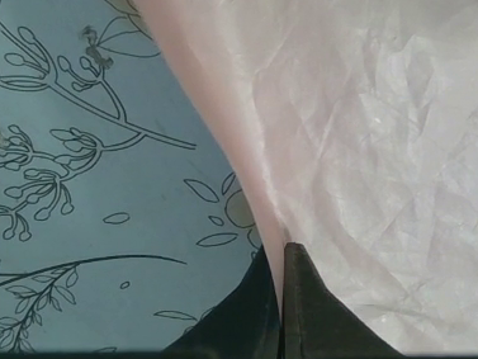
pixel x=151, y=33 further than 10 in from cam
No

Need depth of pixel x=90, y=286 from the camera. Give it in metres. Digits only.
0.157

